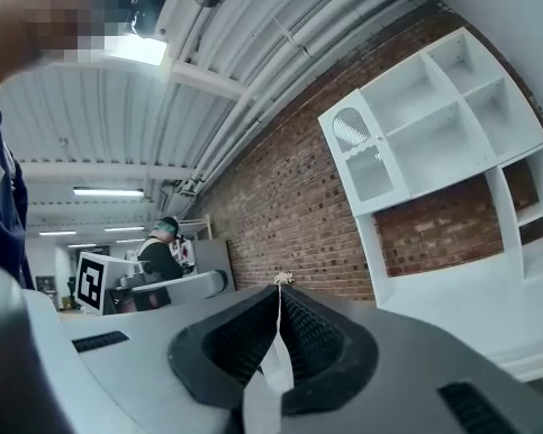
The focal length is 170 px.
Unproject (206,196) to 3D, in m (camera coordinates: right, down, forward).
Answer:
(-1.308, -0.400, 3.287)

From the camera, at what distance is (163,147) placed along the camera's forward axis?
88.84 inches

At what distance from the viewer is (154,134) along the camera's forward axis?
1890 mm

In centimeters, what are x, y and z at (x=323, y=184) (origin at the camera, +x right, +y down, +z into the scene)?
(41.7, -25.5, 131.1)

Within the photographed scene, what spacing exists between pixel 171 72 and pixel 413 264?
7.433 ft

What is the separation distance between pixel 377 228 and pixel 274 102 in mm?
1456

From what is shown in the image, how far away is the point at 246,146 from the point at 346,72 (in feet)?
4.835

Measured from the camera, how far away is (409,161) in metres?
0.762

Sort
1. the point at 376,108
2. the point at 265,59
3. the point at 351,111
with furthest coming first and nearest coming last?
the point at 265,59, the point at 376,108, the point at 351,111

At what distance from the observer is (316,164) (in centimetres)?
133.8

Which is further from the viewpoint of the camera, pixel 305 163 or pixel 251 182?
pixel 251 182

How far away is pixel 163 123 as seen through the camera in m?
1.762

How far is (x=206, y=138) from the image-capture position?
2.318 m

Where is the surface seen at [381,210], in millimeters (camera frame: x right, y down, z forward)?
(720, -29, 988)

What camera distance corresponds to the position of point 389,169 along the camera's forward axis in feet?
2.169

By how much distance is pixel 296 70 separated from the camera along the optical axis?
42.31 inches

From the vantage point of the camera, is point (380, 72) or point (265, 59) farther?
point (265, 59)

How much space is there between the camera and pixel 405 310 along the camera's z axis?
64.1 centimetres

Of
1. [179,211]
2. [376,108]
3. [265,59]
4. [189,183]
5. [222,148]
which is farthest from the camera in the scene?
[179,211]

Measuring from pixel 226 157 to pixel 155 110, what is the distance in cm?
106.7

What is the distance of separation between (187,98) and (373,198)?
6.751 feet

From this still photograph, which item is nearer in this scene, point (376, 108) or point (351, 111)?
point (351, 111)

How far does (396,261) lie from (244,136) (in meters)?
1.921
